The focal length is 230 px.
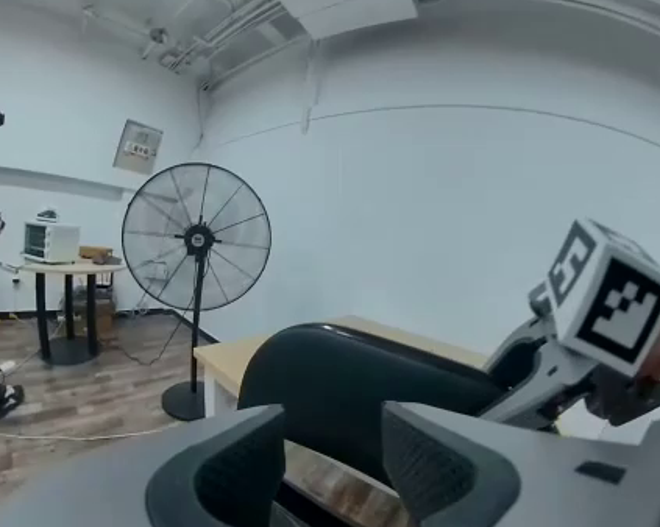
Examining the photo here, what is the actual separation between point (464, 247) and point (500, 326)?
0.477 metres

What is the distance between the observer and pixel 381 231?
1472 mm

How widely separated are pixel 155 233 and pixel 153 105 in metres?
2.498

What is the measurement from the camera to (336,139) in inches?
67.73

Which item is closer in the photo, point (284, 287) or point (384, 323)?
point (384, 323)

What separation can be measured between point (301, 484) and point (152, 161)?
3.519 meters

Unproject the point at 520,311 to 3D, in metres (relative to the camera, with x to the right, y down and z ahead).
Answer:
(1.001, 0.223, 1.019)

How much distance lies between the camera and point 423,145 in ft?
4.520

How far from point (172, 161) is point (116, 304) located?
191.3 centimetres

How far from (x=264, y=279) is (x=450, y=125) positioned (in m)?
1.768

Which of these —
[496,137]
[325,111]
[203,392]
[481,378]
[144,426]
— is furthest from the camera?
[325,111]

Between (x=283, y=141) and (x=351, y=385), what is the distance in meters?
2.218

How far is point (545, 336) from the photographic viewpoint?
6.01 inches

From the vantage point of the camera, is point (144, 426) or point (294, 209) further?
point (294, 209)

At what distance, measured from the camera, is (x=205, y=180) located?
1.167 m

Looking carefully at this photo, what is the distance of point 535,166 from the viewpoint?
3.386ft

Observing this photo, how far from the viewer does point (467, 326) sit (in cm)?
115.3

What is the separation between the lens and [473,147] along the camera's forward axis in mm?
1221

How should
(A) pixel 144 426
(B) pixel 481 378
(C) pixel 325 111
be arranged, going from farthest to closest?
(C) pixel 325 111 > (A) pixel 144 426 > (B) pixel 481 378

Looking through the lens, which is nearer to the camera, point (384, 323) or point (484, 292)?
point (484, 292)

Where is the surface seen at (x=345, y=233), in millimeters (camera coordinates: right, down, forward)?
(105, -208, 1602)

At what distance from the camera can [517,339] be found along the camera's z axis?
194 mm

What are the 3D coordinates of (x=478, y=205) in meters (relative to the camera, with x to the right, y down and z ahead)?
(0.820, -0.346, 1.189)
